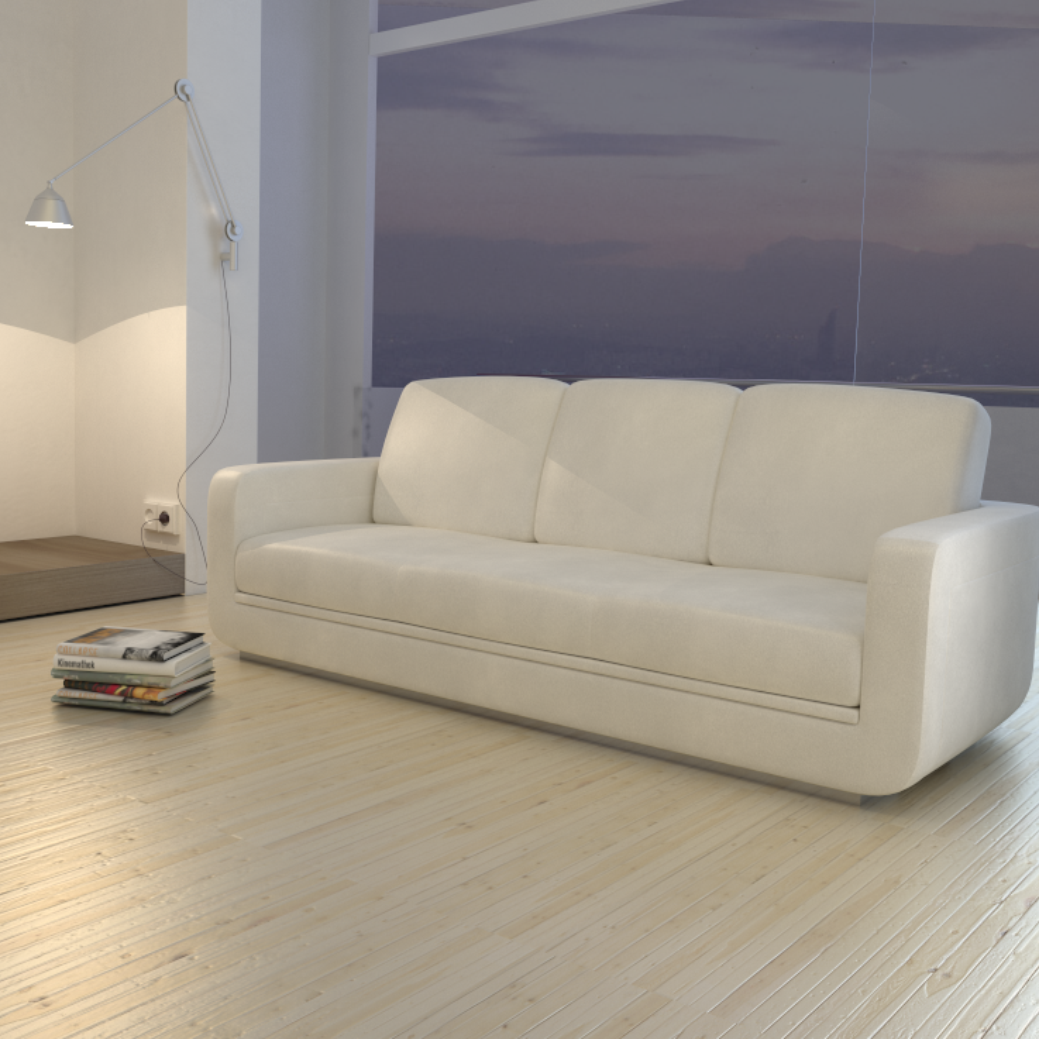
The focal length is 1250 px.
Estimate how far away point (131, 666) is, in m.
3.195
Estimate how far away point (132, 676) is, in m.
3.204
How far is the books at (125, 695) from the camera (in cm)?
322.3
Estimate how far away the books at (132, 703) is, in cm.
322.3
